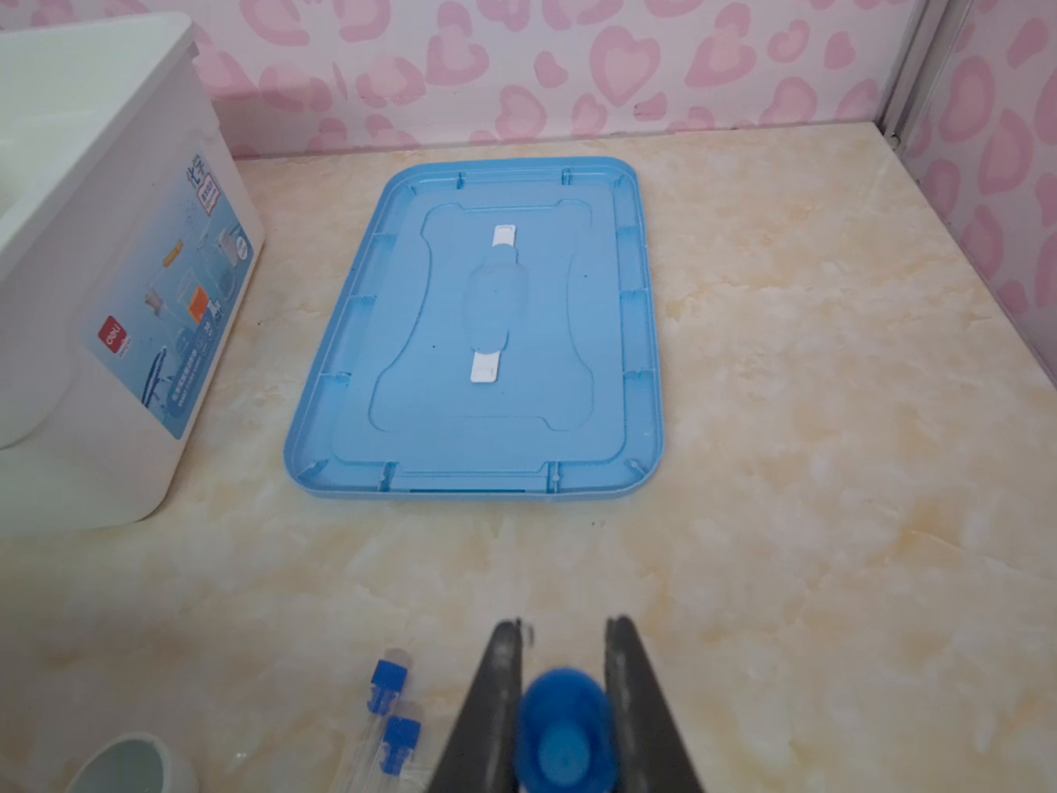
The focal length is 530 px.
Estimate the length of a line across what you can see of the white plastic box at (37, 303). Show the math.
Real size ≈ 33.8 cm
Edge pixels: (37, 29), (37, 531)
Apparent size = 531 - 29 = 502 px
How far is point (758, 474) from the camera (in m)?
0.325
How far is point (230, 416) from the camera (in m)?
0.377
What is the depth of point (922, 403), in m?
0.348
